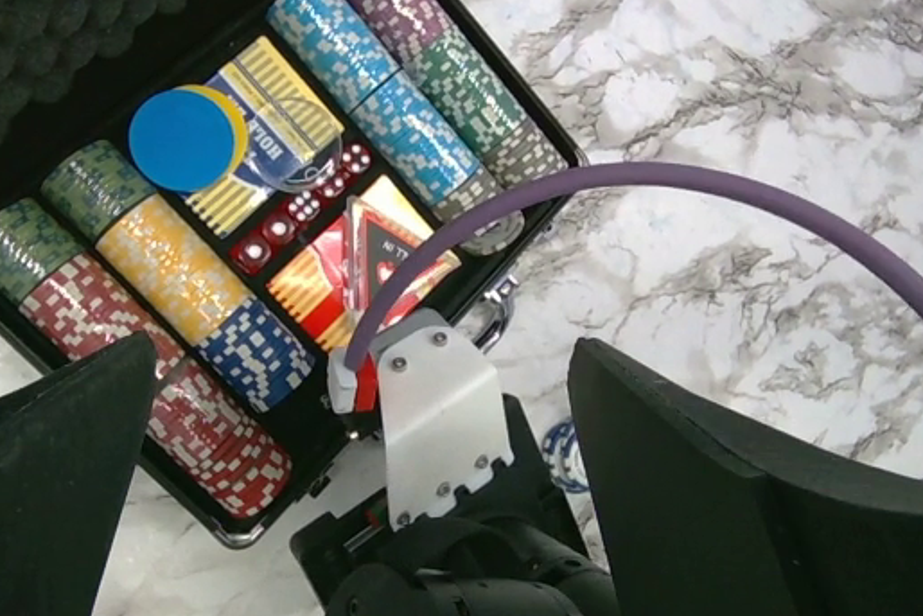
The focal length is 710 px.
[request] how far is the chip rows near <198, 322> away from the gripper tips
[reply] Around 203 millimetres to the chip rows near <198, 322>.
